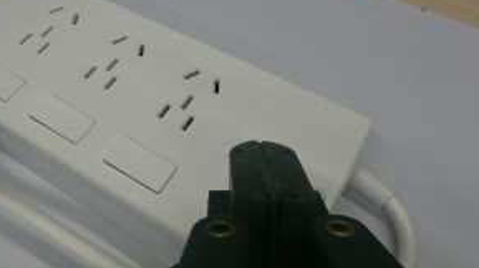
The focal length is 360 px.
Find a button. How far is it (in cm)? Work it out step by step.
Pixel: (130, 157)
Edge pixels: (131, 178), (148, 150)
Size in the image = √((148 - 131)² + (178 - 150)²) = 33 px
Actual size ≈ 1.4 cm
Distance from the camera = focal length · actual size / size in the image = 360 · 1.4 / 33 = 15.3 cm
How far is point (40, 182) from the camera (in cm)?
17.4
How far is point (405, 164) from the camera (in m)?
0.174
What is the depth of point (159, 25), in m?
0.185
